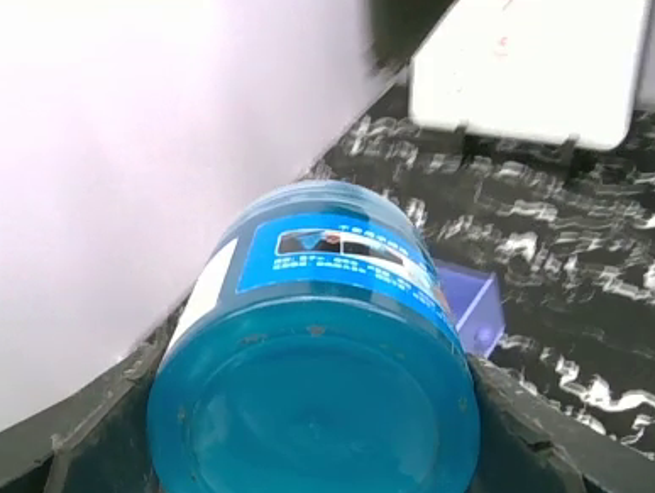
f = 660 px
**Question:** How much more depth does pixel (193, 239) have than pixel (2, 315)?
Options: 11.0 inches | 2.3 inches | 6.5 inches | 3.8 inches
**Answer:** 6.5 inches

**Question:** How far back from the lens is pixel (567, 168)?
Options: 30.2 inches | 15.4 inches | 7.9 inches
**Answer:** 30.2 inches

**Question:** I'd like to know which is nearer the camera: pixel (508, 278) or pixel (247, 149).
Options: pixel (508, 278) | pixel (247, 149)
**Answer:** pixel (508, 278)

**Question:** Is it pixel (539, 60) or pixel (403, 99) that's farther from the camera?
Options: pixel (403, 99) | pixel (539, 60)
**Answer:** pixel (403, 99)

